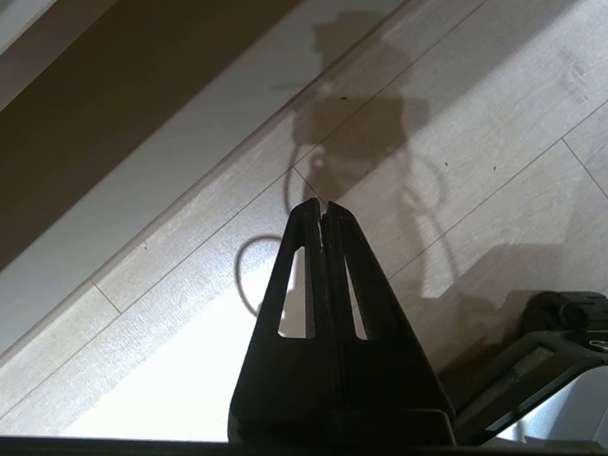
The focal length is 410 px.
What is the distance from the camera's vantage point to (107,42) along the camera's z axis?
0.44 meters

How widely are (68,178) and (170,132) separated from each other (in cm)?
12.9

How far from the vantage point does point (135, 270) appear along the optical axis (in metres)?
0.54

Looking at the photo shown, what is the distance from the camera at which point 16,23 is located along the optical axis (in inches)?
4.19

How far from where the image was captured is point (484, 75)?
1.747 feet

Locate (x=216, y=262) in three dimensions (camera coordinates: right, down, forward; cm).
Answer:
(-11.7, 4.6, 54.4)

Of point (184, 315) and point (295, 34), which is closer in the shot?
point (295, 34)

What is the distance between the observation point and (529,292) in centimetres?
56.1

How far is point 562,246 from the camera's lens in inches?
21.89

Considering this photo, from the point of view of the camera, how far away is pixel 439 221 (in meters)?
0.55

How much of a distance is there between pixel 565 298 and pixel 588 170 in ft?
0.58

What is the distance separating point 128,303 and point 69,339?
0.325 feet

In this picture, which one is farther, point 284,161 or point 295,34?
point 284,161

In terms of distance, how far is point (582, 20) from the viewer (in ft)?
1.74

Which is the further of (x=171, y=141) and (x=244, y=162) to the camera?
(x=244, y=162)

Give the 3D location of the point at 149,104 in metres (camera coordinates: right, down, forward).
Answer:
(-0.171, -0.137, 0.448)

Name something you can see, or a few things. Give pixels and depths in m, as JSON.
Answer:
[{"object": "pale base board", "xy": [87, 209], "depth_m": 0.458}]

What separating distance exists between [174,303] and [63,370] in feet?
0.61
